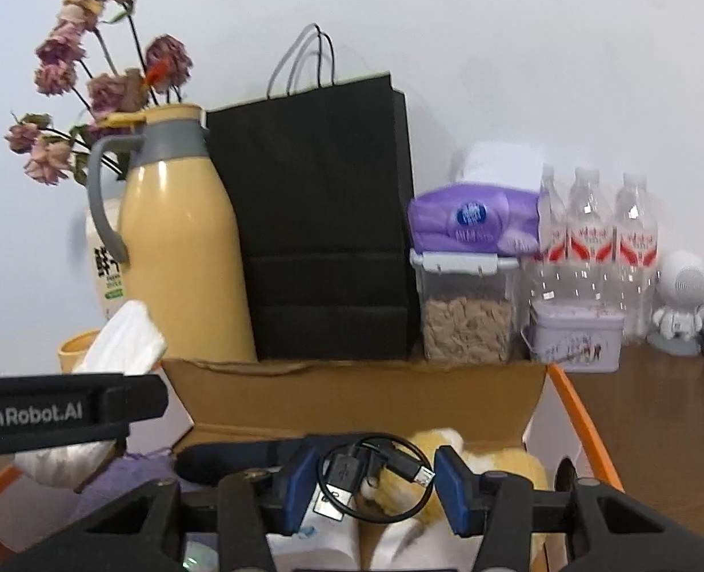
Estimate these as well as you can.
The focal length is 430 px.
> the depth at the spot at pixel (154, 279) (meters)?
0.389
> If I'm looking through this camera, how far away is the spot at pixel (458, 163) (meters)?
0.488
> How far apart, point to point, are the spot at pixel (641, 239) and the spot at pixel (558, 448) (meters)?
0.355
> At what distance from the camera does the spot at pixel (283, 299) appear (meters)?
0.519
